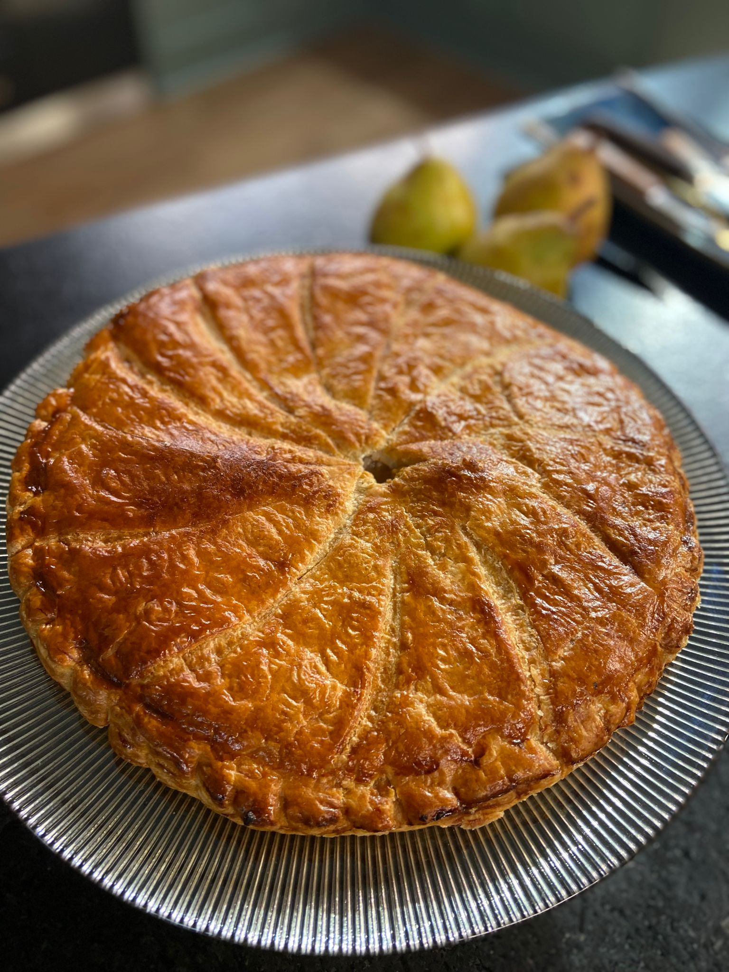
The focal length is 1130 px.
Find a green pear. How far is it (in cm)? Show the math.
Location: (563, 192)
Opposite edges: (515, 168), (610, 217)
Span in pixels = sqrt((610 - 515)^2 + (217 - 168)^2) = 107 px
Physical span: about 6.5 cm
Depth = focal length * physical span / span in pixels = 1130 * 6.5 / 107 = 68.6 cm
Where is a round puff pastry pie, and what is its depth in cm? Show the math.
Location: (349, 545)
Opposite edges: (14, 497), (694, 594)
Span in pixels = sqrt((694 - 14)^2 + (594 - 497)^2) = 687 px
Physical span: about 28.7 cm
Depth = focal length * physical span / span in pixels = 1130 * 28.7 / 687 = 47.2 cm
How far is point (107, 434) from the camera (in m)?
0.496
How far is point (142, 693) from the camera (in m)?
0.441
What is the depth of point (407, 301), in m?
0.567
